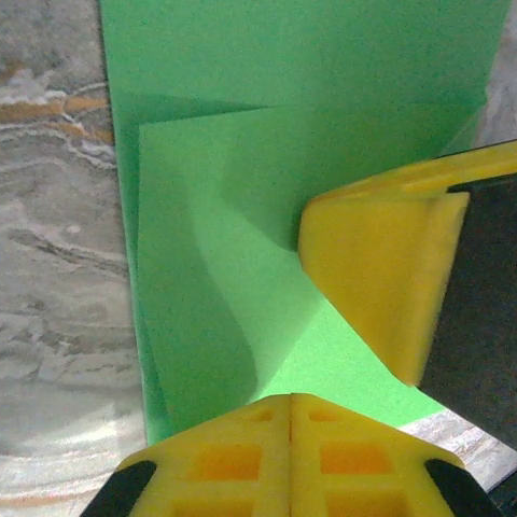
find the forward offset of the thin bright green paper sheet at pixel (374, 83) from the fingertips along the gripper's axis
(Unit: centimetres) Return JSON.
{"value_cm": 3.2}

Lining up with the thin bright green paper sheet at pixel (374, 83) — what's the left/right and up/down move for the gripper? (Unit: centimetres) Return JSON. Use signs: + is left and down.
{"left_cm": -1.9, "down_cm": -6.7}

